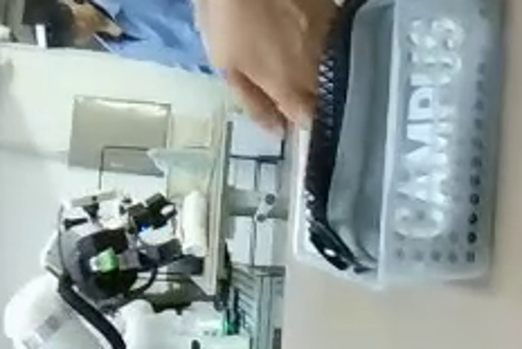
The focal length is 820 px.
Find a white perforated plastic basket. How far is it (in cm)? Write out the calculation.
Position in the image: (439, 190)
Endpoints: (389, 121), (495, 138)
Apparent size = √((495 − 389)² + (138 − 121)²) = 107 px
True size ≈ 6.8 cm
Distance = focal length × true size / apparent size = 820 × 6.8 / 107 = 52.1 cm
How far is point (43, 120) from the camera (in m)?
5.461
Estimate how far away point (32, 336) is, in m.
1.072
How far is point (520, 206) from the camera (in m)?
0.469
